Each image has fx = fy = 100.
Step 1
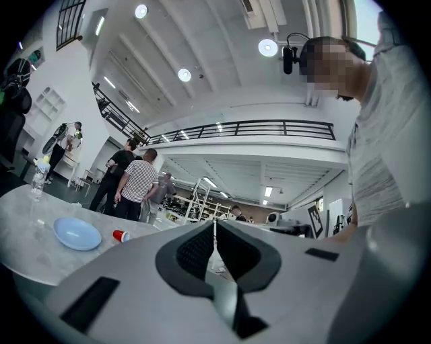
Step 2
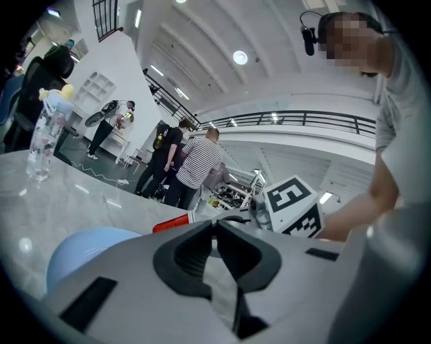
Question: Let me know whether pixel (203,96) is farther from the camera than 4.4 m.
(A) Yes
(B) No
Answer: (A) Yes

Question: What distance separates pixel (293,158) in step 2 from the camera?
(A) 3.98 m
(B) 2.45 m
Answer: (B) 2.45 m

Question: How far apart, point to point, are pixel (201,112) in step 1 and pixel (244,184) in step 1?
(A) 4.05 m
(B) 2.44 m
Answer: (A) 4.05 m

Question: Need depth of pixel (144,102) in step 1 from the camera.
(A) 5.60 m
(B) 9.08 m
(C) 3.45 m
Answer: (A) 5.60 m

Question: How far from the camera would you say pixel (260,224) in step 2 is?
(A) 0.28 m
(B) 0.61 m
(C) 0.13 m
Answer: (C) 0.13 m

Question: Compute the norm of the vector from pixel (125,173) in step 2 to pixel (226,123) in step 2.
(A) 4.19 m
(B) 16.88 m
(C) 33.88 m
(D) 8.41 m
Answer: (A) 4.19 m

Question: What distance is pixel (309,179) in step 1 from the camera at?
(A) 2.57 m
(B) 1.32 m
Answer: (A) 2.57 m

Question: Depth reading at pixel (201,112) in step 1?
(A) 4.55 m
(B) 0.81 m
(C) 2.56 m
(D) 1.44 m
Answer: (A) 4.55 m

